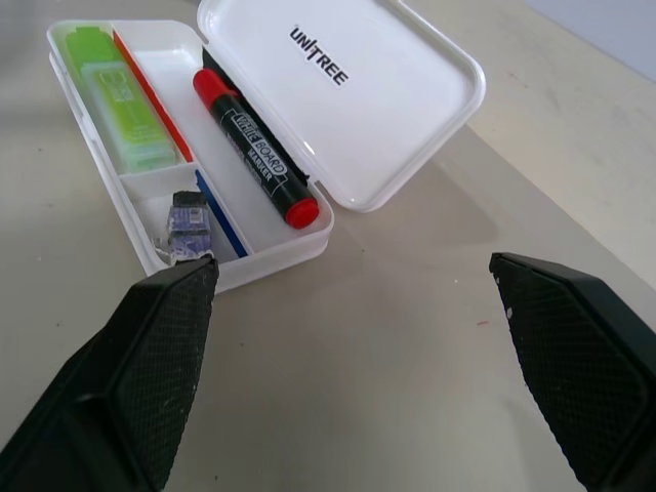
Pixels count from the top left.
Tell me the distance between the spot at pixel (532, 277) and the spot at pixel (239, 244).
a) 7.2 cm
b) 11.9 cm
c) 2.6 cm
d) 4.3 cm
b) 11.9 cm
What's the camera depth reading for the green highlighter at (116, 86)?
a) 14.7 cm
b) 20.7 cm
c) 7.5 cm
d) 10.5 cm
b) 20.7 cm
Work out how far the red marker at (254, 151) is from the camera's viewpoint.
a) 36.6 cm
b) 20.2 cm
b) 20.2 cm
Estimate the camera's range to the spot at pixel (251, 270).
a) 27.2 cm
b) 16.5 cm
b) 16.5 cm
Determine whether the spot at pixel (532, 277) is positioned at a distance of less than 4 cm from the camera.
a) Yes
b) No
b) No
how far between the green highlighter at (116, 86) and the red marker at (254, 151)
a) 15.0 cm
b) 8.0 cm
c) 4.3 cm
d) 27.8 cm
b) 8.0 cm
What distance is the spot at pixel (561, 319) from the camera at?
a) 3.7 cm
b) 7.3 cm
b) 7.3 cm
